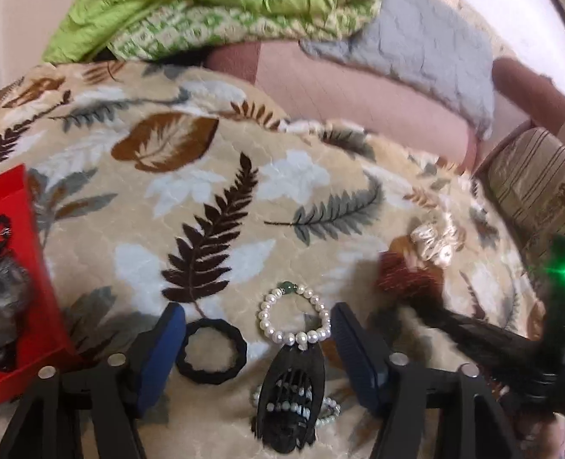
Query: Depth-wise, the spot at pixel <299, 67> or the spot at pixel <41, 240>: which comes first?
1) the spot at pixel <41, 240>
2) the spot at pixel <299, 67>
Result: 1
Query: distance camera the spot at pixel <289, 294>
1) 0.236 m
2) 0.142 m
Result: 1
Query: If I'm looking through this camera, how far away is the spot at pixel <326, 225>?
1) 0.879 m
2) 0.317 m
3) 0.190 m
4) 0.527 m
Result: 2
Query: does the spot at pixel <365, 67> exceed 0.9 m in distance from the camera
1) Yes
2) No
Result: 2
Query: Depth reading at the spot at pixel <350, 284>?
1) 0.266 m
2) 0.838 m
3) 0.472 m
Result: 1
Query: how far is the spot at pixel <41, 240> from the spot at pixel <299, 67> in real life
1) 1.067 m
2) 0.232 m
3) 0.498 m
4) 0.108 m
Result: 3
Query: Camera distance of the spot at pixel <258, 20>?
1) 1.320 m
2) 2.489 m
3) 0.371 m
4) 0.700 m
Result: 3
